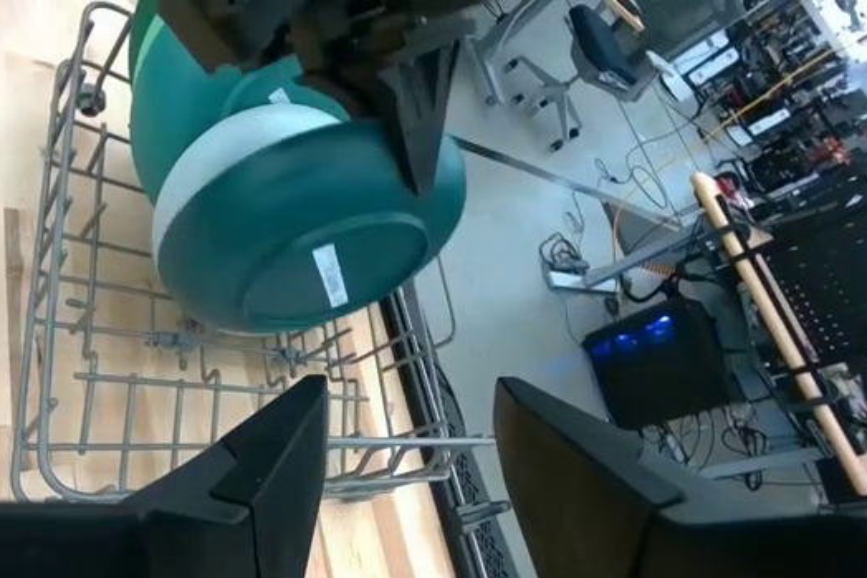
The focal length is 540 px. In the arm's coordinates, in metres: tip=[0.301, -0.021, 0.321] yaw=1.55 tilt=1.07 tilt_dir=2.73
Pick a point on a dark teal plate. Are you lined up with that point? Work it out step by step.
Dark teal plate: at (311, 232)
Going straight down, the gripper lands at: (87, 567)
Error right in the picture ≈ 0.028 m
Error up in the picture ≈ 0.133 m
Picture right, in the arm's axes = (cos(yaw), sin(yaw)) = (cos(1.55), sin(1.55)) = (0.021, 1.000)
Picture up, in the arm's axes = (-sin(yaw), cos(yaw)) = (-1.000, 0.021)
Move = error right × picture right + error up × picture up = 0.028 × (0.021, 1.000) + 0.133 × (-1.000, 0.021) = (-0.132, 0.031) m
Target = tip + move = (0.301, -0.021) + (-0.132, 0.031) = (0.169, 0.010) m
Distance to move = √((-0.132)² + 0.031²) = 0.136 m
Lined up (within 0.02 m)? 0.136 ≥ 0.02, so no
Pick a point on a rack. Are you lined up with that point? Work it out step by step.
Rack: at (162, 413)
Going straight down, the gripper lands at: (87, 567)
Error right in the picture ≈ 0.026 m
Error up in the picture ≈ 0.110 m
Picture right, in the arm's axes = (cos(yaw), sin(yaw)) = (cos(1.55), sin(1.55)) = (0.021, 1.000)
Picture up, in the arm's axes = (-sin(yaw), cos(yaw)) = (-1.000, 0.021)
Move = error right × picture right + error up × picture up = 0.026 × (0.021, 1.000) + 0.110 × (-1.000, 0.021) = (-0.109, 0.028) m
Target = tip + move = (0.301, -0.021) + (-0.109, 0.028) = (0.192, 0.007) m
Distance to move = √((-0.109)² + 0.028²) = 0.113 m
Lined up (within 0.02 m)? 0.113 ≥ 0.02, so no
